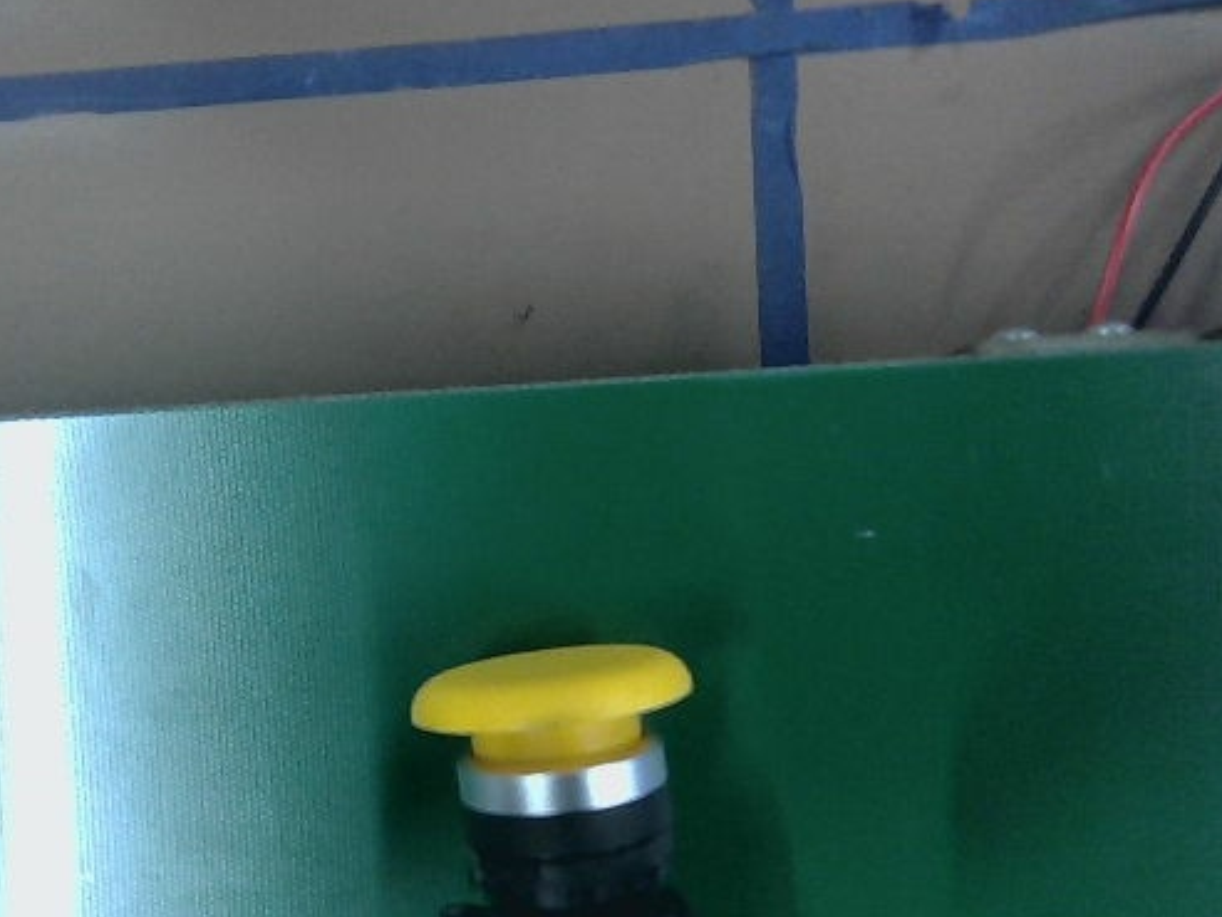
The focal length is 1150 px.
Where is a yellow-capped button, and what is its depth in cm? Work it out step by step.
Location: (546, 710)
Endpoints: (415, 723), (684, 696)
Span in the image = sqrt((684 - 415)^2 + (723 - 696)^2) = 270 px
Real span: about 4.0 cm
Depth = focal length * real span / span in the image = 1150 * 4.0 / 270 = 17.0 cm
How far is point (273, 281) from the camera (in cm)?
25.8
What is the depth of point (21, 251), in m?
0.262
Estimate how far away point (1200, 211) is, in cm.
23.9
